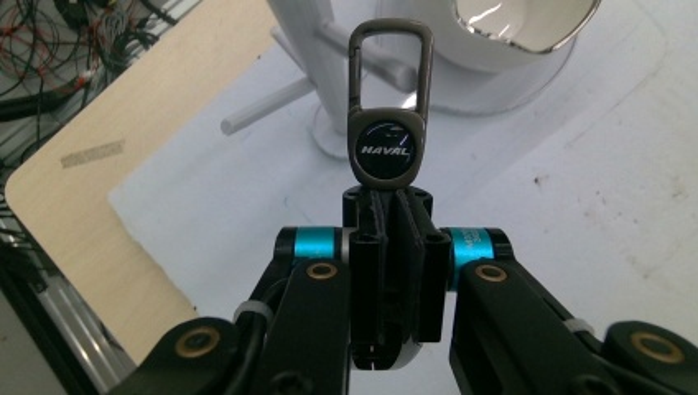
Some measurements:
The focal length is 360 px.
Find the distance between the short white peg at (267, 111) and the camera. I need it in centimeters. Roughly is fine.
Somewhere near 32cm.
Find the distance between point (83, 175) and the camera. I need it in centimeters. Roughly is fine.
Somewhere near 35cm.
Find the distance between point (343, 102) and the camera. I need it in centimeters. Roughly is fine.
Somewhere near 24cm.
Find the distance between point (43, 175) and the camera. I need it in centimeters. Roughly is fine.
Somewhere near 35cm.
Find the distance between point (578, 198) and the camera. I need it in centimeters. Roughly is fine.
Somewhere near 30cm.
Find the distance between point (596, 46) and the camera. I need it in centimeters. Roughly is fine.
Somewhere near 31cm.
